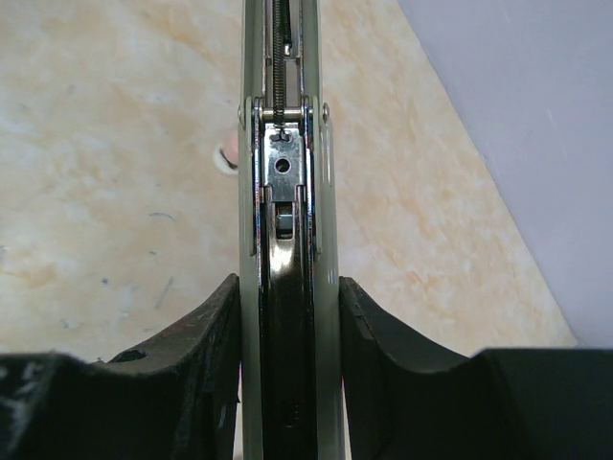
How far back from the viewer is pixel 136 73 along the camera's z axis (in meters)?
0.273

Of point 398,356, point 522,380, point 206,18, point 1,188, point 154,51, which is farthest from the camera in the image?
point 206,18

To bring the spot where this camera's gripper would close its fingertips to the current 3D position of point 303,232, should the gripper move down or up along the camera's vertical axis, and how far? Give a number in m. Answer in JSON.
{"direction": "up", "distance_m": 0.020}

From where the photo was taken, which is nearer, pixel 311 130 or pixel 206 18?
pixel 311 130

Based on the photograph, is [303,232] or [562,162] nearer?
[303,232]

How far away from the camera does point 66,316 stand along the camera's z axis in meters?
0.237

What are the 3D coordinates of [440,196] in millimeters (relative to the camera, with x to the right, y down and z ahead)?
(144, -39, 404)

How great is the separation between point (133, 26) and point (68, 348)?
9.11 inches

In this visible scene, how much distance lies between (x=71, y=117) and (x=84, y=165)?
34mm

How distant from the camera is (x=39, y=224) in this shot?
0.236m

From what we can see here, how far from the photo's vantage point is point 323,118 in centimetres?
12.9

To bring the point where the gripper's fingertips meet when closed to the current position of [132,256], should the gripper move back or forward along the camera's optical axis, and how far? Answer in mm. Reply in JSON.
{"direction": "forward", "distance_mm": 110}

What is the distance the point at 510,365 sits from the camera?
0.112ft

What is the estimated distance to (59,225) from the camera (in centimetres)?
24.1

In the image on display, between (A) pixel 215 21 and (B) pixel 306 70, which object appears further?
(A) pixel 215 21

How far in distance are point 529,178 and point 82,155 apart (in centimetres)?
43.6

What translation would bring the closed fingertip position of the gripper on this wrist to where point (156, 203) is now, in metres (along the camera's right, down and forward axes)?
(-0.104, -0.041, 0.121)

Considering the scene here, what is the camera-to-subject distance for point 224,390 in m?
0.087

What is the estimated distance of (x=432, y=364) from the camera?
0.216 ft

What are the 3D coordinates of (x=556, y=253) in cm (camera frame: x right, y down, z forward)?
(30.1, 2.4, 44.7)

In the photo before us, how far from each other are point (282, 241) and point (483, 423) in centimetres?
9.1

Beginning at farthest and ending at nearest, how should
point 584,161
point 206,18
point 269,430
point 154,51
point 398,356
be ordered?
point 584,161 → point 206,18 → point 154,51 → point 269,430 → point 398,356

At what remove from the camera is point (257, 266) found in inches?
4.89

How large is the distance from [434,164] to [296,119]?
31.7 centimetres

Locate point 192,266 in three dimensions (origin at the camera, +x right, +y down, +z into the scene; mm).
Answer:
(-84, 25, 276)

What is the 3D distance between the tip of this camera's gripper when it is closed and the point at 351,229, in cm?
20.3

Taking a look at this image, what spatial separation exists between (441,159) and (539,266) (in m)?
0.204
